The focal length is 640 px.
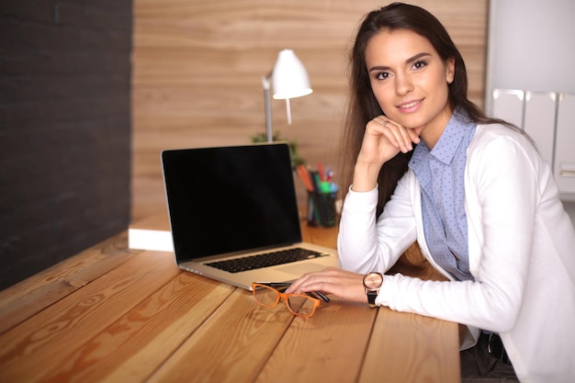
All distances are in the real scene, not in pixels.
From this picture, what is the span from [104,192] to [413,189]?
1431 millimetres

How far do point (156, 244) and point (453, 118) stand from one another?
81cm

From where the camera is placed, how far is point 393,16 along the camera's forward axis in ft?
4.30

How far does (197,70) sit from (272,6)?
0.37 meters

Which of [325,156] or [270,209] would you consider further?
[325,156]

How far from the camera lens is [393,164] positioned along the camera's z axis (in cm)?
155

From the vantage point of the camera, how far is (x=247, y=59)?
94.2 inches

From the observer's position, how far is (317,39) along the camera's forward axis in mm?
2318

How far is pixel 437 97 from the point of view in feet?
4.38

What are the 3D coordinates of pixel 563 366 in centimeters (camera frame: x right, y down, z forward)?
(50, 32, 118)

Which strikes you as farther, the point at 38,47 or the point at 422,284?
the point at 38,47

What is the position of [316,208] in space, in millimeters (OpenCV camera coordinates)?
(87, 50, 1946)

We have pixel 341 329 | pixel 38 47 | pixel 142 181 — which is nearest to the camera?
pixel 341 329

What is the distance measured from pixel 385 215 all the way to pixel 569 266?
0.44 metres

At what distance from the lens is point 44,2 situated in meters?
2.09

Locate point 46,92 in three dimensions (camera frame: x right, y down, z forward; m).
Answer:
(-0.80, -0.33, 2.13)

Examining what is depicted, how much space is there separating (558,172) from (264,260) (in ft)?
3.67

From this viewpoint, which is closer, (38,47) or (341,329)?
(341,329)

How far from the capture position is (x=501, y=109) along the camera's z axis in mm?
2104

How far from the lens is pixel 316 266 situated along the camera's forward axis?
57.2 inches

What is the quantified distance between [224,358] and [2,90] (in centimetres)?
136

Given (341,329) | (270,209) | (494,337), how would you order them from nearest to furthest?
(341,329), (494,337), (270,209)

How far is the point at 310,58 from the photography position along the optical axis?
2332mm
